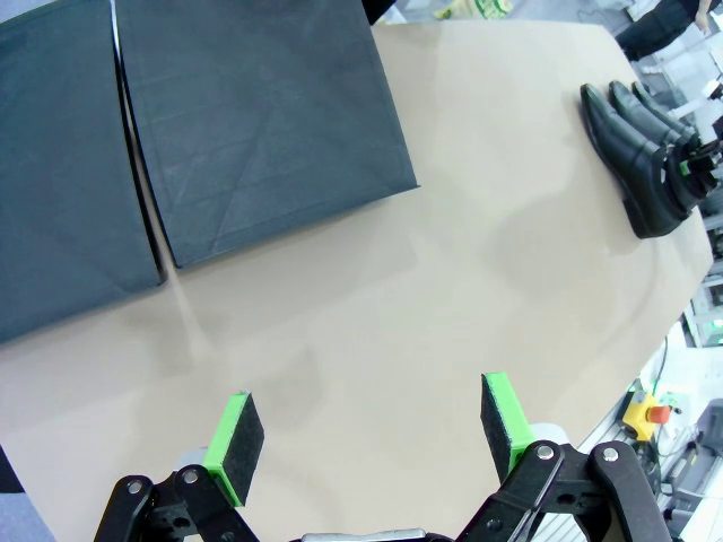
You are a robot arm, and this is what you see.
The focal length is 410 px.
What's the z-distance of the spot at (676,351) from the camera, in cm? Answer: around 72.7 cm
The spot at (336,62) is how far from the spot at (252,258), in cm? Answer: around 18.6 cm
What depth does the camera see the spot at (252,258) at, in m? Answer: around 0.356 m
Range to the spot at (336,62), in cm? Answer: around 31.5 cm
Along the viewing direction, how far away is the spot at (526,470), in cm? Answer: around 8.3 cm
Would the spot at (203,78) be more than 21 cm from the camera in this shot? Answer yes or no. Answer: yes
